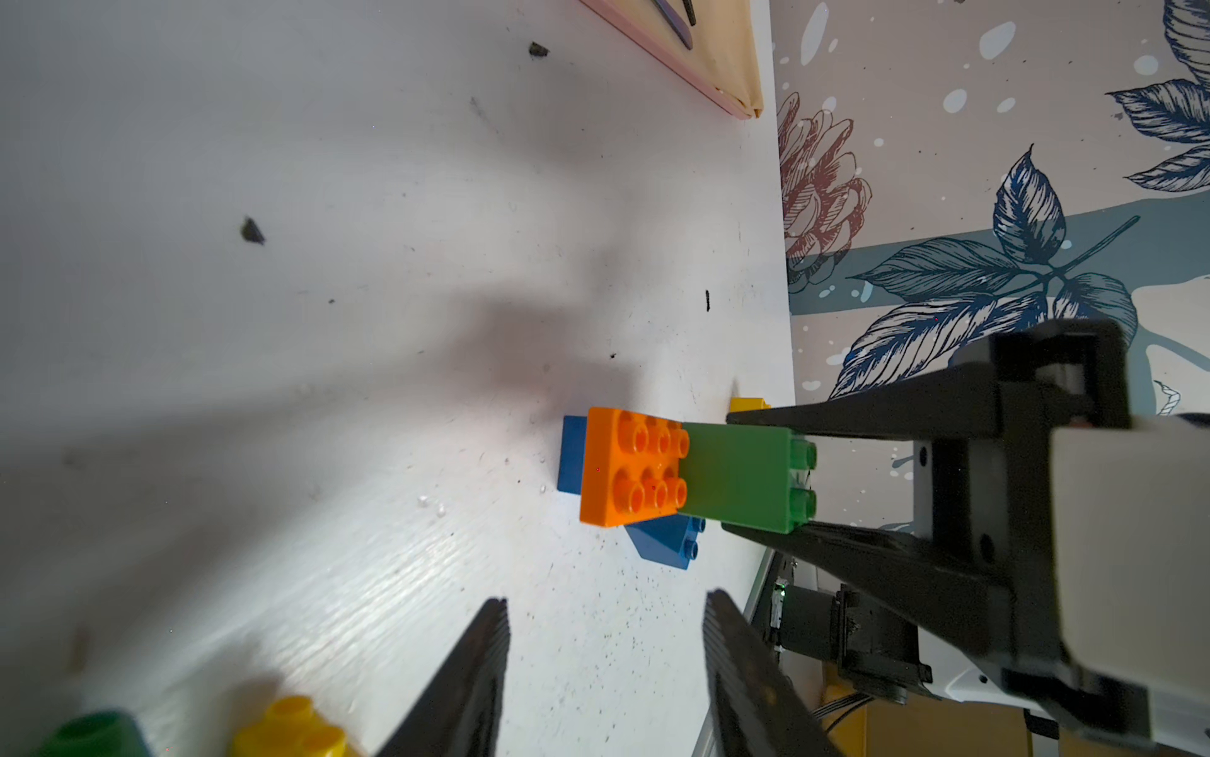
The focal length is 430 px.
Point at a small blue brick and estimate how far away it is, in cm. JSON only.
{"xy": [573, 421], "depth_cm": 19.4}
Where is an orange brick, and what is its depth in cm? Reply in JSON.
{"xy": [636, 448], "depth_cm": 12.4}
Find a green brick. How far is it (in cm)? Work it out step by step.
Position in the image: (741, 463)
Edge pixels: (680, 474), (795, 481)
Apparent size = sqrt((795 - 680)**2 + (481 - 474)**2) = 115 px
Physical size ~ 3.8 cm
Depth = focal length * physical size / apparent size = 430 * 3.8 / 115 = 14.2 cm
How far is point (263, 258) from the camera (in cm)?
10.1
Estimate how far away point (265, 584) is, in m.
0.101
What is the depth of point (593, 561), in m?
0.211
